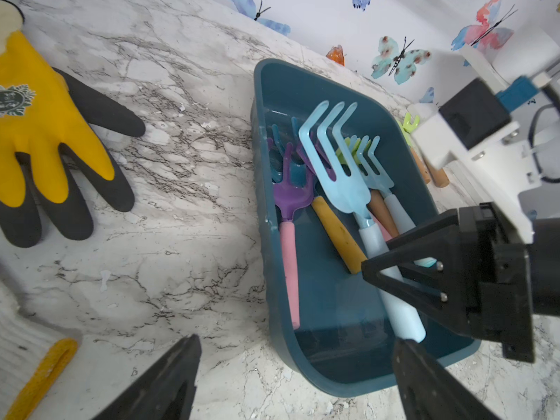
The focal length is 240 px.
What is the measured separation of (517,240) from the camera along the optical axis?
115 millimetres

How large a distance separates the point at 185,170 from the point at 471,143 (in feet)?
0.83

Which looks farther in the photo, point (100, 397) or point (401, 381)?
point (100, 397)

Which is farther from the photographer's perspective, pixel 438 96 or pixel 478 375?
pixel 438 96

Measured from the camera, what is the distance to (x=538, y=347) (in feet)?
1.23

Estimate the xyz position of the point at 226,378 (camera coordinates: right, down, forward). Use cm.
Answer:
(-4.3, 12.9, 19.3)

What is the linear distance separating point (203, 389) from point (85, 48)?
0.36m

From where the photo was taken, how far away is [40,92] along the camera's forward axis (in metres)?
0.22

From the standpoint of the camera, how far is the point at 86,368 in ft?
0.55

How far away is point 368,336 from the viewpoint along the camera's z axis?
0.840 feet

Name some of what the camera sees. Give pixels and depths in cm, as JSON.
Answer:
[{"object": "hand rake", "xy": [338, 170], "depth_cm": 25.5}]

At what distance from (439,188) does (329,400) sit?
0.45 m

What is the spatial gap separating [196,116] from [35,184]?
171 millimetres

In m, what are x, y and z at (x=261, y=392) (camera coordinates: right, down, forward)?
(-0.015, 0.144, 0.198)

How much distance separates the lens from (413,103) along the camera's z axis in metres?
0.65

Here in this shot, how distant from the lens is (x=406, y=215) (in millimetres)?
318

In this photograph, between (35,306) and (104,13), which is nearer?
(35,306)

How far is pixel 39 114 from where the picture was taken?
20.8 cm
